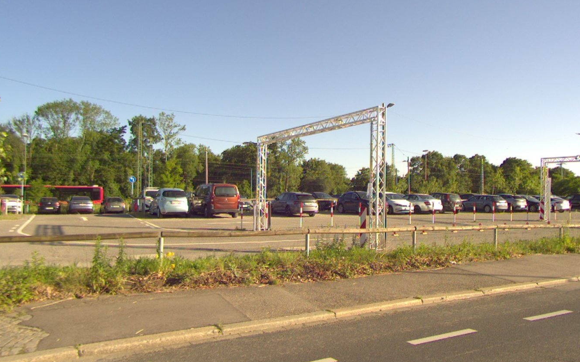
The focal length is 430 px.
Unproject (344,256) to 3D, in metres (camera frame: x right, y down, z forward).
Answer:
(1.13, 1.51, 8.87)

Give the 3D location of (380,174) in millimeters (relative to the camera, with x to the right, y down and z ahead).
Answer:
(2247, -154, 10636)

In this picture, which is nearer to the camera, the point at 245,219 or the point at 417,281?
the point at 417,281

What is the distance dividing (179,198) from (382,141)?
47.4 feet

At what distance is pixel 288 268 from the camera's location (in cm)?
799

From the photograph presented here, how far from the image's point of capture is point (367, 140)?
10.8 metres

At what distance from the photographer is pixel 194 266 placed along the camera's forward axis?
24.8 ft

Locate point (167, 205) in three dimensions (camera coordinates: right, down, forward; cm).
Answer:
(-644, 124, 2225)

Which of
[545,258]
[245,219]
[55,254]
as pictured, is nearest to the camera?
[55,254]

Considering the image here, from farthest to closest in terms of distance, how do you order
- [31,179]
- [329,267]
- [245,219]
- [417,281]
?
1. [31,179]
2. [245,219]
3. [329,267]
4. [417,281]

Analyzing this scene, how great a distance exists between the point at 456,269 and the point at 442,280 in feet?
3.78

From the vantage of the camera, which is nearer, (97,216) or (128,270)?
(128,270)

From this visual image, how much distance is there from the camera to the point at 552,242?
1208 cm

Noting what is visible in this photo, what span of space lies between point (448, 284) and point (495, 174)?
37245 mm

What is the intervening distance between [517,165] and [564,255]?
35502 millimetres

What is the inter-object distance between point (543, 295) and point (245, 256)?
5109 mm

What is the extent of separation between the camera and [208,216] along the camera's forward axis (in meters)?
20.7

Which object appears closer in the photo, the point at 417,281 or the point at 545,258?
the point at 417,281

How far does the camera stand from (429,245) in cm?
986

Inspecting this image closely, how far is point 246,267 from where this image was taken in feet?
25.4

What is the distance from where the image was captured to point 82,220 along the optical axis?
17.7 meters

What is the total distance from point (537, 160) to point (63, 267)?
2587cm

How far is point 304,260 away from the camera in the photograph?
852cm
